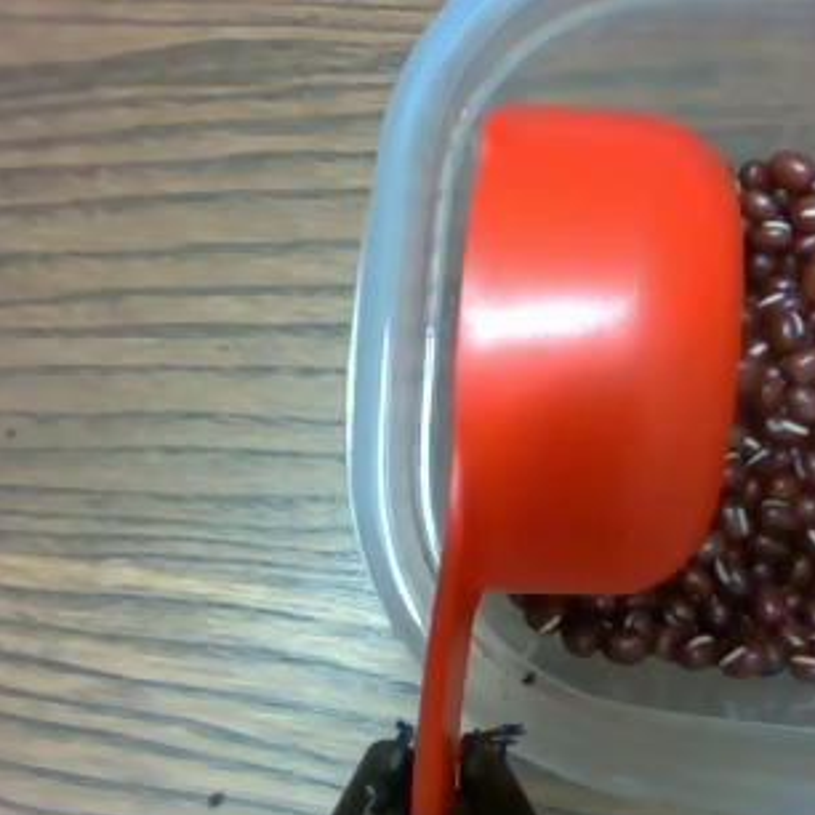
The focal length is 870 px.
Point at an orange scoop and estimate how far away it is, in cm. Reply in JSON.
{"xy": [603, 254], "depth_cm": 8.9}
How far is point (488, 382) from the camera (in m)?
0.089
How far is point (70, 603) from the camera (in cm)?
18.3
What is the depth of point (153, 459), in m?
0.185
